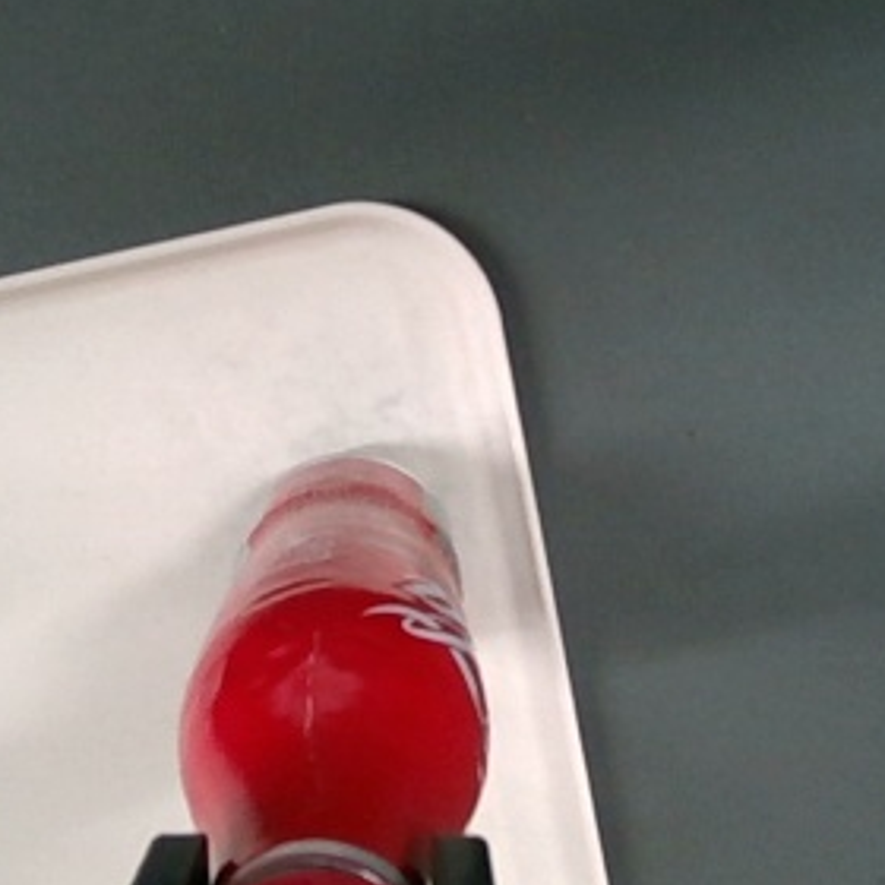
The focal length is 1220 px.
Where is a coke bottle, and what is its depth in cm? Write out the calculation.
Position in the image: (333, 715)
Endpoints: (191, 804), (472, 804)
Size in pixels = 472 − 191 = 281 px
Physical size ≈ 3.8 cm
Depth = focal length × physical size ÷ size in pixels = 1220 × 3.8 ÷ 281 = 16.5 cm
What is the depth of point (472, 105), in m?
0.294
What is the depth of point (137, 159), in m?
0.297
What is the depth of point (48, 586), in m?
0.317
